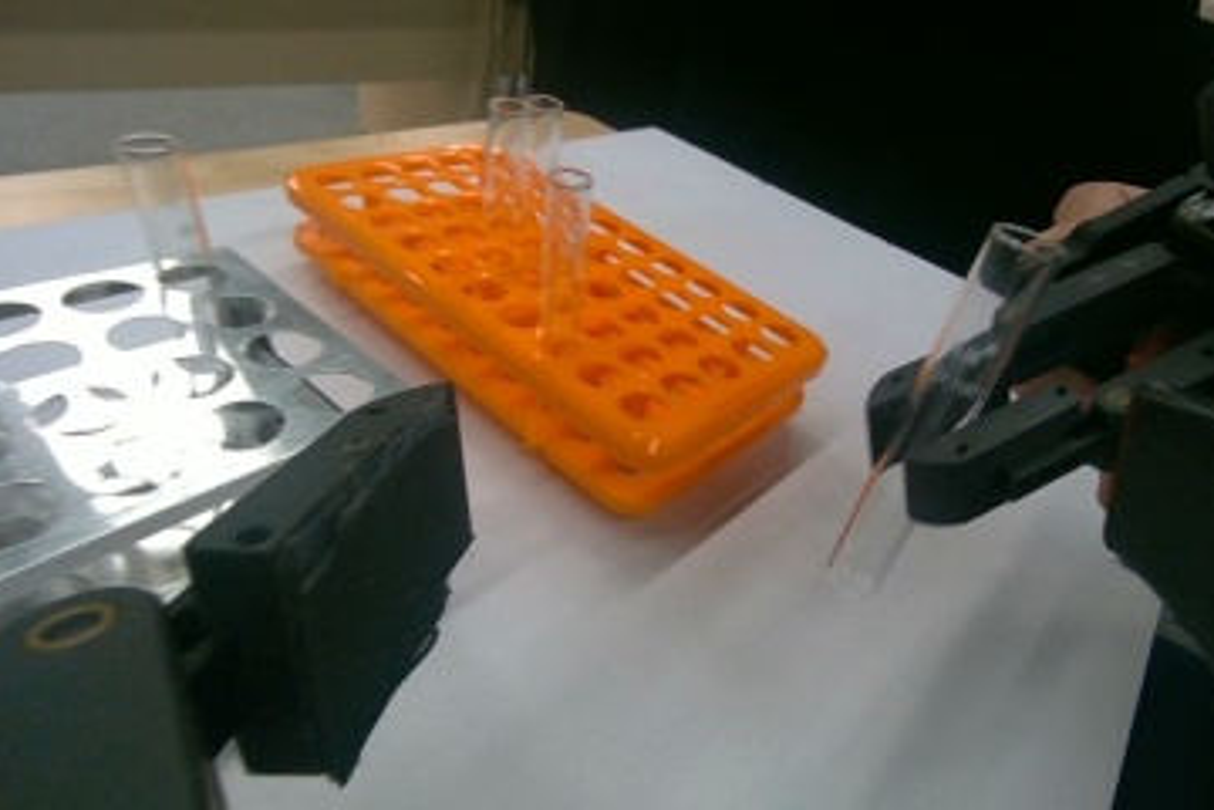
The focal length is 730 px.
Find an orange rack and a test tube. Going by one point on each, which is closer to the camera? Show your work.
Orange rack: pixel (682, 376), depth ≈ 28.5 cm
Test tube: pixel (146, 150), depth ≈ 19.6 cm
Compare the depths: 19.6 < 28.5
Answer: test tube
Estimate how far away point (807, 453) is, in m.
0.344
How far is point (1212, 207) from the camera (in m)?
0.184
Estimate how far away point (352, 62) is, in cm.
154.0
